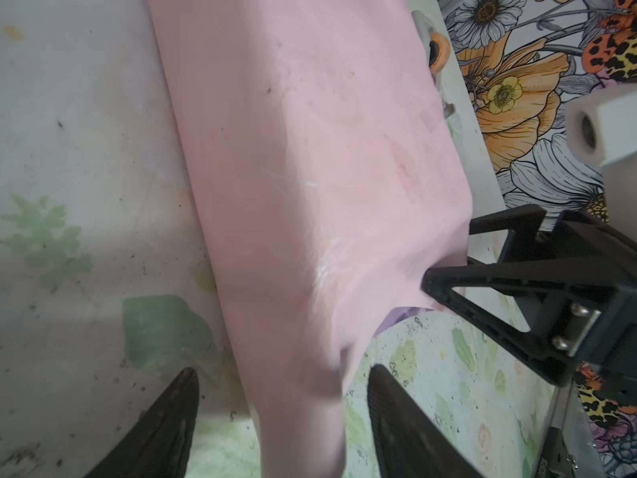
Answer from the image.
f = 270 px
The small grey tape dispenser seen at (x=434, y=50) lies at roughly 30.6 centimeters from the camera.
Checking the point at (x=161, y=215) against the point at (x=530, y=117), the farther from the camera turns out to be the point at (x=530, y=117).
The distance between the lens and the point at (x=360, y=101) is 10.9 centimeters.
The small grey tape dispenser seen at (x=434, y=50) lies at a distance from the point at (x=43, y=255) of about 37.2 centimeters.
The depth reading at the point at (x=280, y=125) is 8.1 centimeters.
